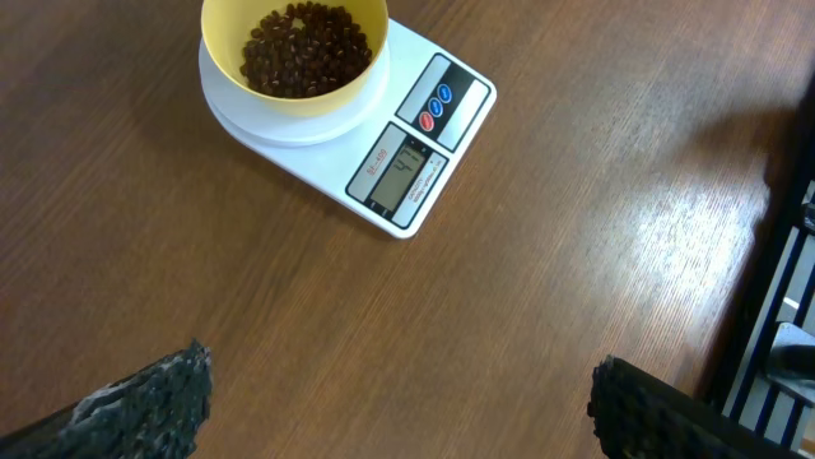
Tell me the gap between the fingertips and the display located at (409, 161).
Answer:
9.5 inches
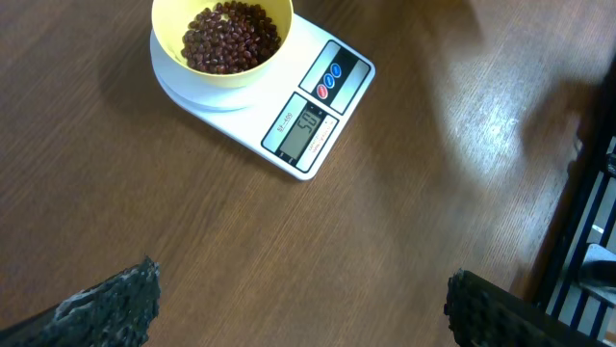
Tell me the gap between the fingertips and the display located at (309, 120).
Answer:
9.6 inches
